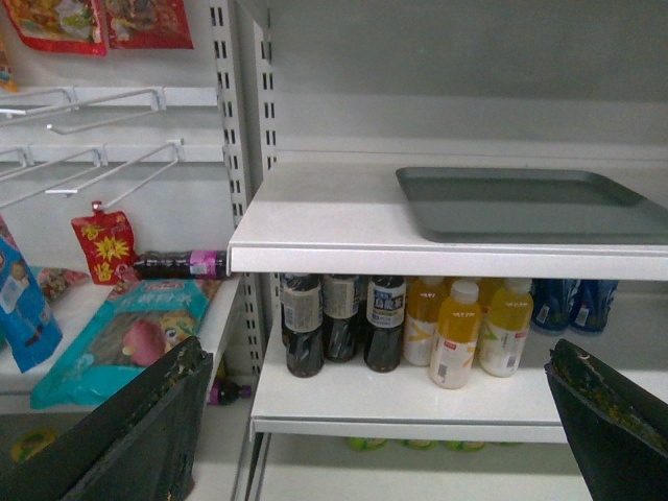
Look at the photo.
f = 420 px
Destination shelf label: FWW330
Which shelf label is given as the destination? The destination shelf label is FWW330.
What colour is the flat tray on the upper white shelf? The flat tray is dark grey.
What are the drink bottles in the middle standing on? They are standing on a white shelf.
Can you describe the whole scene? The photo shows white store-style shelving with bottled drinks, blue cans and colourful packaged goods. A flat tray sits on a shelf above the drinks, and empty wire hooks stick out on the left. Two dark, textured gripper fingers reach in from the lower corners.
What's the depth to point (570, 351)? ~93mm.
